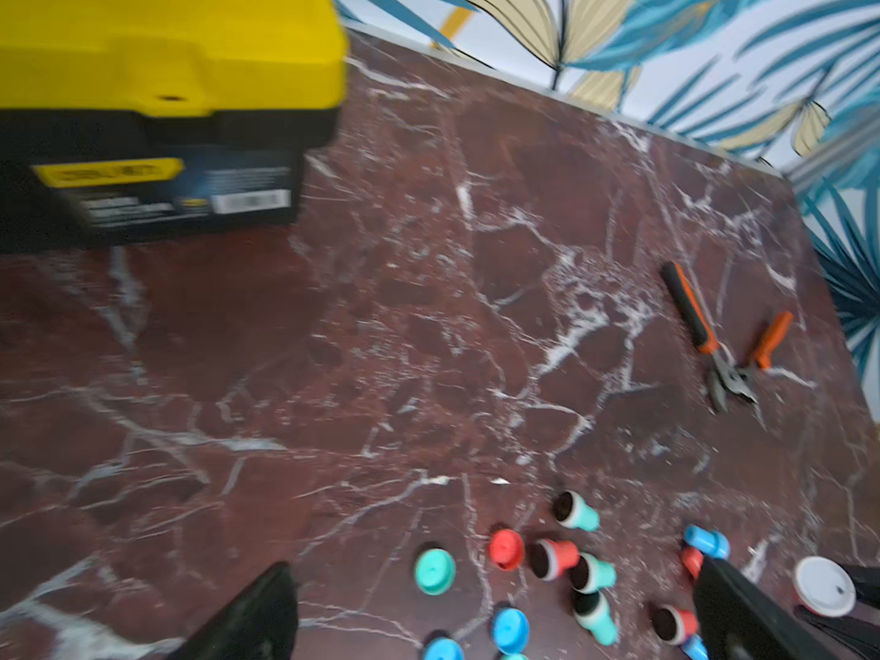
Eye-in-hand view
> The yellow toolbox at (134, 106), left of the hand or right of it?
Relative to the gripper, the yellow toolbox at (134, 106) is on the left.
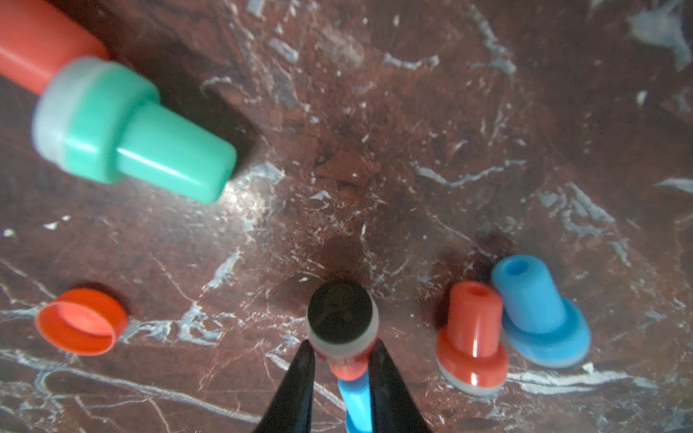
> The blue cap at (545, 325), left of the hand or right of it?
Relative to the gripper, the blue cap at (545, 325) is on the right.
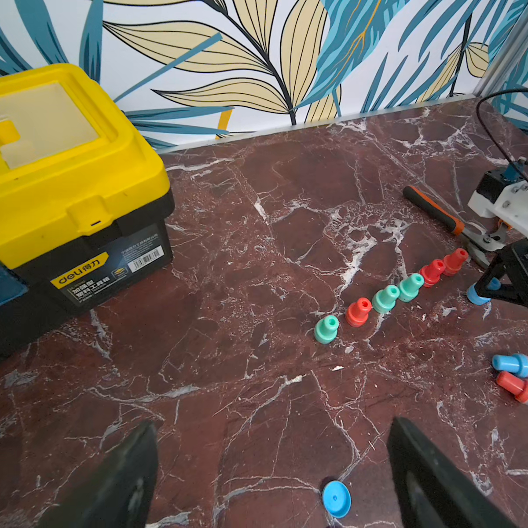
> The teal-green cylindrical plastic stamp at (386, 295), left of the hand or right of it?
Relative to the gripper, the teal-green cylindrical plastic stamp at (386, 295) is on the right.
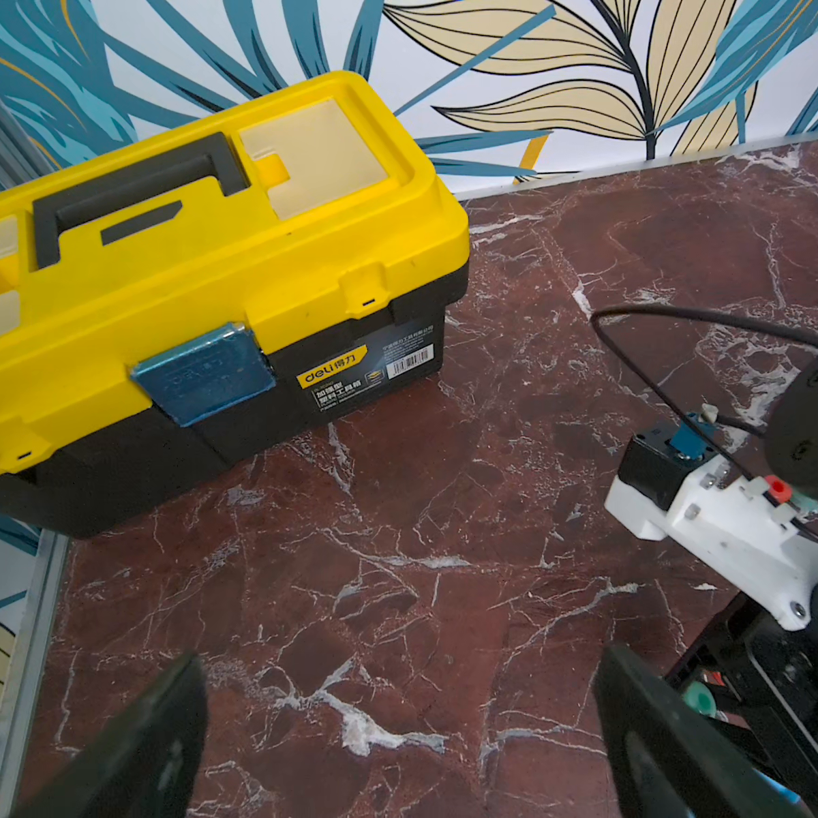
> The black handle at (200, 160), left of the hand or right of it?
Relative to the gripper, the black handle at (200, 160) is on the left.
